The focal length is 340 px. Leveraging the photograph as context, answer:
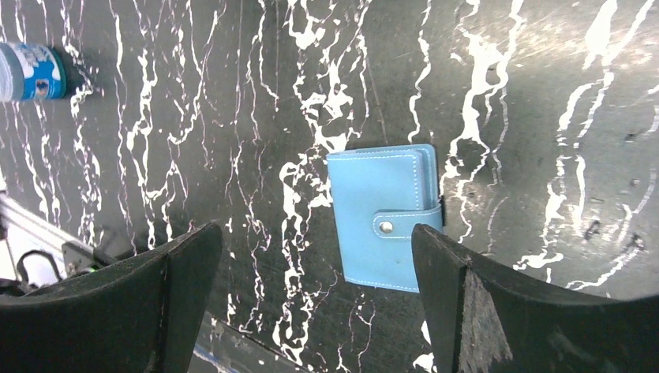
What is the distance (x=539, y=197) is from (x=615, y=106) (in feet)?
0.206

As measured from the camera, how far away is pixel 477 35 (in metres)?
0.206

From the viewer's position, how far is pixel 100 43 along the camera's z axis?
370 mm

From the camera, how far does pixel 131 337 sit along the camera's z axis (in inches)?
3.22

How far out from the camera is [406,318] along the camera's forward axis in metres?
0.282

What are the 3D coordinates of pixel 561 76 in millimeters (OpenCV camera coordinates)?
(132, -62, 192)

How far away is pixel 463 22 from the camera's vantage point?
207 millimetres

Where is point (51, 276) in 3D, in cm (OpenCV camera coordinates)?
(-49.2, 15.9, 60.1)

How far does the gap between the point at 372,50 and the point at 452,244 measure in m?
0.169

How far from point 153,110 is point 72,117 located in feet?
0.532

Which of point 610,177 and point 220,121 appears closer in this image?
point 610,177

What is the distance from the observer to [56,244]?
0.554 metres

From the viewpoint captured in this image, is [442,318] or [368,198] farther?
[368,198]

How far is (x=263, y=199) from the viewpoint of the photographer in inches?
12.59

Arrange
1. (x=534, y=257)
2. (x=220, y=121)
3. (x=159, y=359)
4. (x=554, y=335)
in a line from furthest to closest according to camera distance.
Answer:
(x=220, y=121)
(x=534, y=257)
(x=159, y=359)
(x=554, y=335)

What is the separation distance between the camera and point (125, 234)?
44.8 cm

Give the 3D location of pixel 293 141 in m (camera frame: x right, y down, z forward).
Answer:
(-0.030, -0.038, 0.288)

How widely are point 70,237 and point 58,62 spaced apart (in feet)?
0.874

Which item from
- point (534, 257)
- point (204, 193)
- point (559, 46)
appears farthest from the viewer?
point (204, 193)

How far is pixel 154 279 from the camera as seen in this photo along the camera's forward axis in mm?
92

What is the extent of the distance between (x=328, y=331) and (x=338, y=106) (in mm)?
210

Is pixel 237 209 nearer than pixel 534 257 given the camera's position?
No

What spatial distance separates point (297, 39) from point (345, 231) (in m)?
0.152
